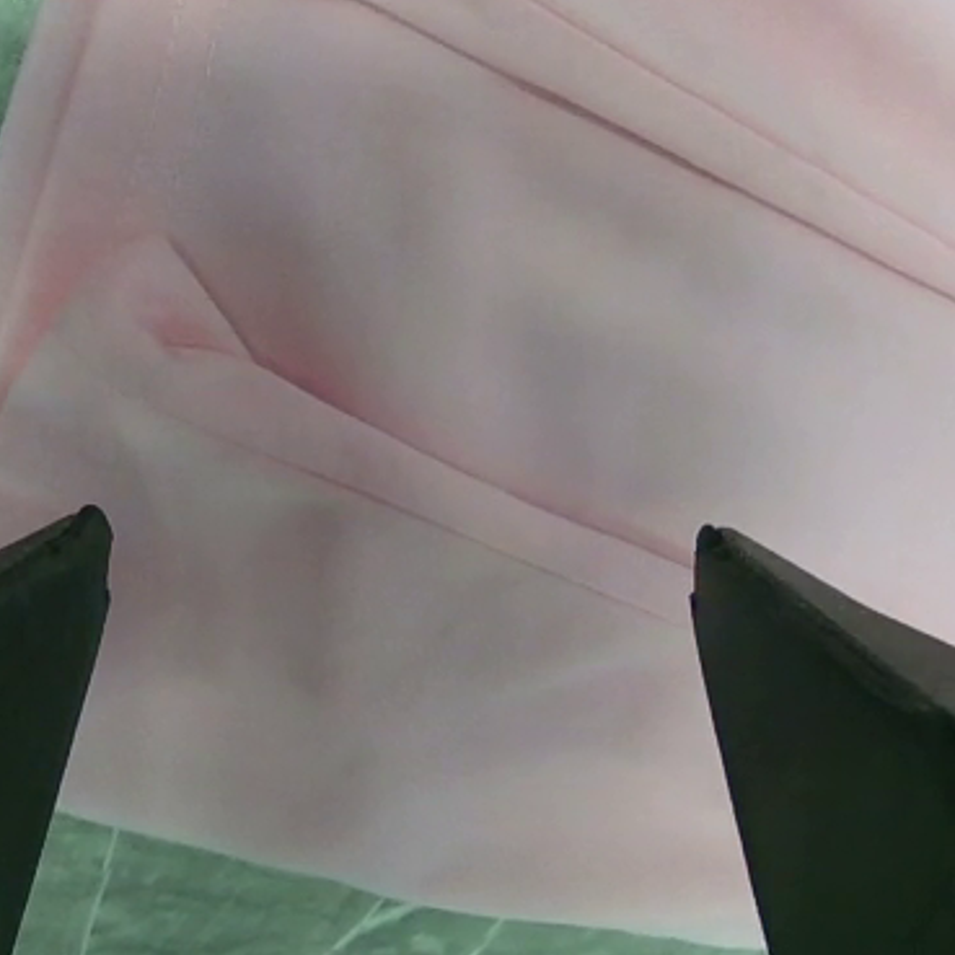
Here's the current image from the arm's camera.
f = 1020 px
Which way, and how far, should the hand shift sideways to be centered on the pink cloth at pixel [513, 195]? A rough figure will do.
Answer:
right: 2 centimetres
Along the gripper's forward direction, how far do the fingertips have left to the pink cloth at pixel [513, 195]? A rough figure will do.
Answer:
approximately 6 centimetres
